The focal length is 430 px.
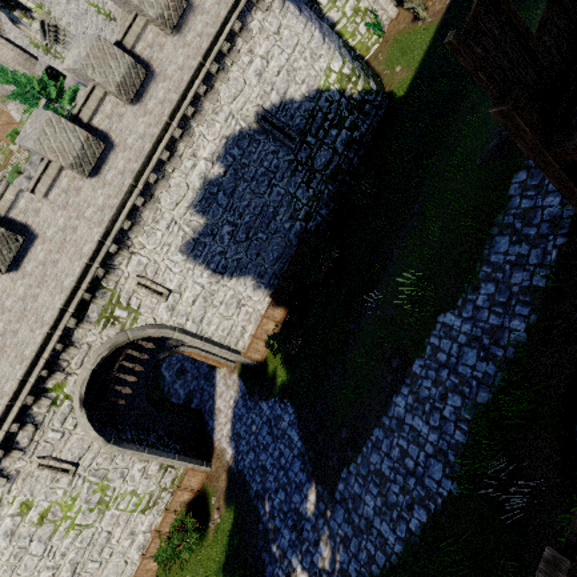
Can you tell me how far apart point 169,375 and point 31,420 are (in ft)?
36.8

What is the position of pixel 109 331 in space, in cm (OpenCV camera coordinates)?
(-674, 159, 1694)

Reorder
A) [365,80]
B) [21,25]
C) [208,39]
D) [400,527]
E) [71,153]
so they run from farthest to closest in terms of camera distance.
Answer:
[21,25] > [365,80] > [208,39] > [71,153] > [400,527]

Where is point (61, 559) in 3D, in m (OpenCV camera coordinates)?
(-8.67, 10.42, 17.65)

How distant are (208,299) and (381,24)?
1950 centimetres

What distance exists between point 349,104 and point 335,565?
18355 millimetres

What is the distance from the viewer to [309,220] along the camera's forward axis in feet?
65.7

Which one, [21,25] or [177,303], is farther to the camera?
[21,25]

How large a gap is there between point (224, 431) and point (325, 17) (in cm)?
2286

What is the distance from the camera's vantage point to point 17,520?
16.7 metres

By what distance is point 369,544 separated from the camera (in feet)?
37.0

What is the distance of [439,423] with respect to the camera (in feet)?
33.9

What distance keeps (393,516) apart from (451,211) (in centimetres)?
847

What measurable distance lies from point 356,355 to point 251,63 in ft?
41.5

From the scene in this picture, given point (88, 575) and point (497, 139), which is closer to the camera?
point (497, 139)

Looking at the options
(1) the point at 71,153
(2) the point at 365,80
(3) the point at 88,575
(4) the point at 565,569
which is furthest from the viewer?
(2) the point at 365,80

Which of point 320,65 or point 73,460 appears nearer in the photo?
point 73,460

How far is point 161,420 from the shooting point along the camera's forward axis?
21084mm

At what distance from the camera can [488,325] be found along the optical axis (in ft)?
32.0

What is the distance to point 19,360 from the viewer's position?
605 inches

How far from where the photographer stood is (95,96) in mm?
14972

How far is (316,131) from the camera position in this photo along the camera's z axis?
19.4 m

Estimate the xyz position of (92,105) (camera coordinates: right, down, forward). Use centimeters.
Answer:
(-664, -628, 1494)
